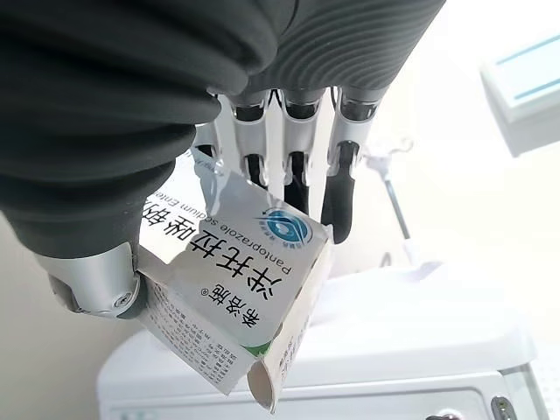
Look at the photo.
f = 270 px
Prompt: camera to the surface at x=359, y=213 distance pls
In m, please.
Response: About 0.869m

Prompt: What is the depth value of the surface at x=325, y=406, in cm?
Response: About 26.8cm

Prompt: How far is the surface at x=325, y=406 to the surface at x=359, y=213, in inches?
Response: About 26.2in

